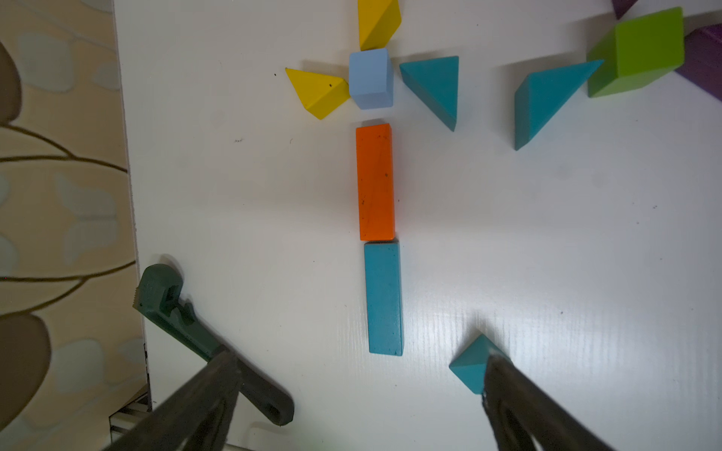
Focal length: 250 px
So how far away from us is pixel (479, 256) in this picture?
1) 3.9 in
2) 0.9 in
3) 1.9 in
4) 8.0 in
4

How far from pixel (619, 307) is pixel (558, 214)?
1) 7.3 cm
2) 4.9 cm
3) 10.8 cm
1

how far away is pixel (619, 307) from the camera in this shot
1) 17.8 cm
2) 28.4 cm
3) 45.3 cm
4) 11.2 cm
1

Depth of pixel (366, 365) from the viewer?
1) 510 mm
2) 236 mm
2

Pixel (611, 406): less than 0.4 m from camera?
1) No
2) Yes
2

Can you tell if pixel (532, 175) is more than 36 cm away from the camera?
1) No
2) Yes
1

